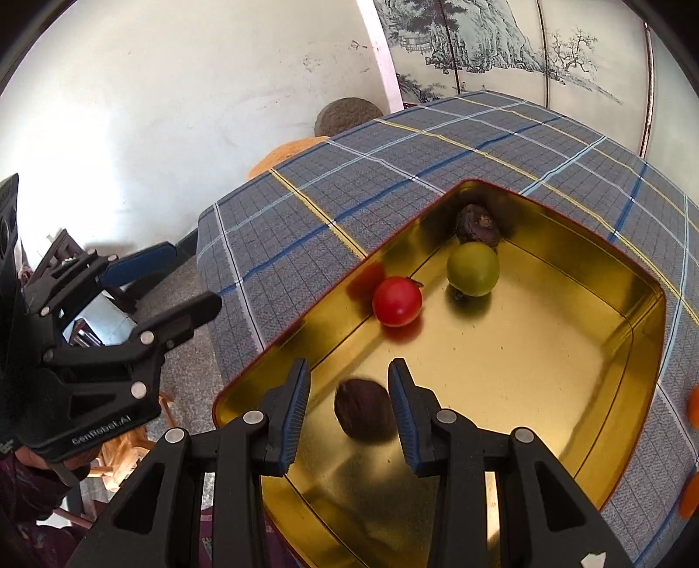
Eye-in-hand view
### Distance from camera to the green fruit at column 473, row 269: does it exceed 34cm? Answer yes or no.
no

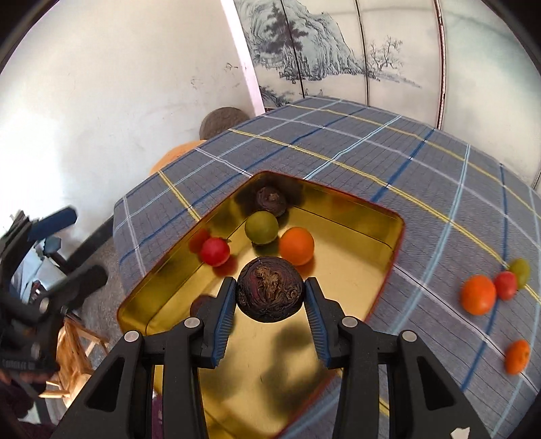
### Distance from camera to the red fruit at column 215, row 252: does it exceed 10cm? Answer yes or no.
yes

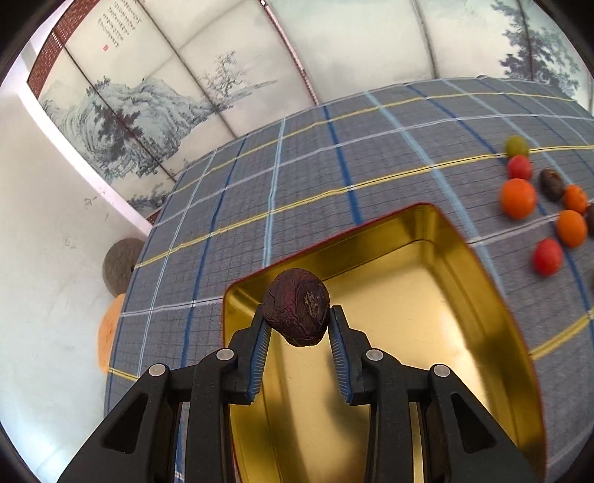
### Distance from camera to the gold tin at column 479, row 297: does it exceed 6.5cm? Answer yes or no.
yes

